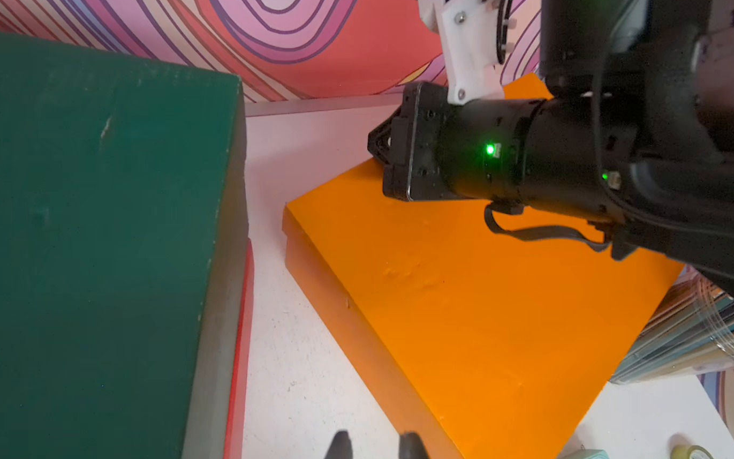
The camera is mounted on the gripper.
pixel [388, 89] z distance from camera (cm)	54
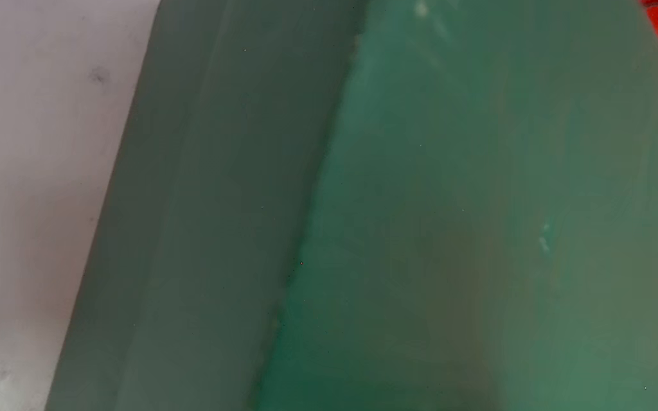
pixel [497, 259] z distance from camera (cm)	8
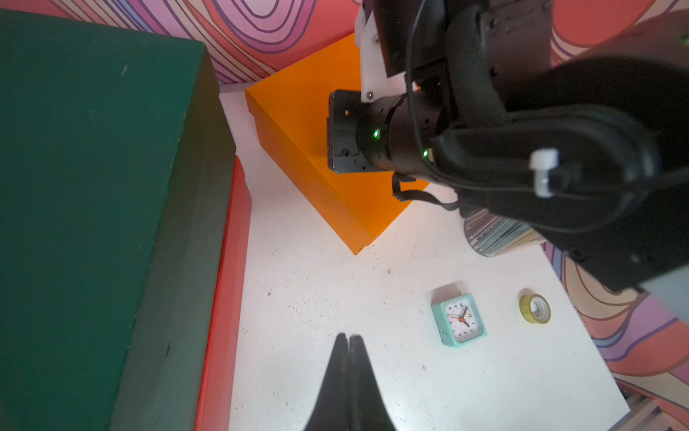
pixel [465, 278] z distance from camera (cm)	41
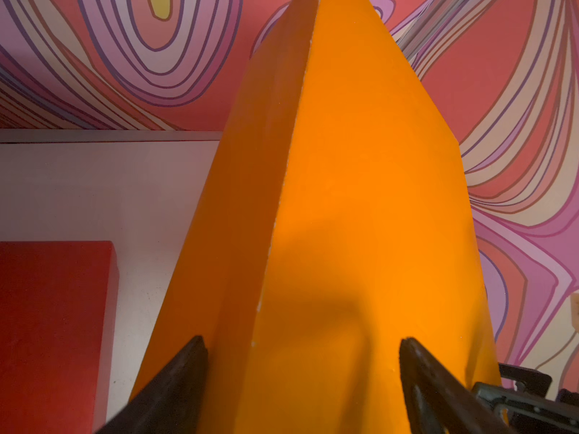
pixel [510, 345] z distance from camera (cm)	45
